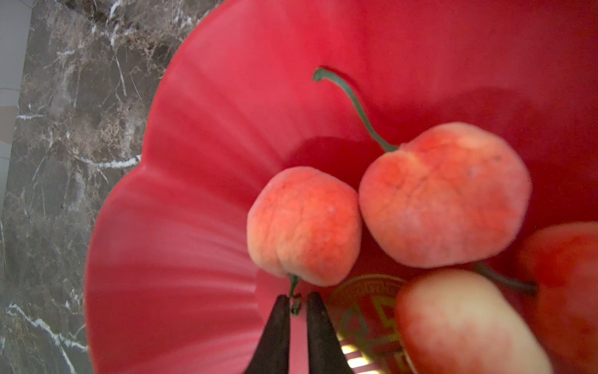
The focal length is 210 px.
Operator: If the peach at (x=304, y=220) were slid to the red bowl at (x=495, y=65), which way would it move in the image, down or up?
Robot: up
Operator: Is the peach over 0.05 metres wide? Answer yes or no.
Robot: no
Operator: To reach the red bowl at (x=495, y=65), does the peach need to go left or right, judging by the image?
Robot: right
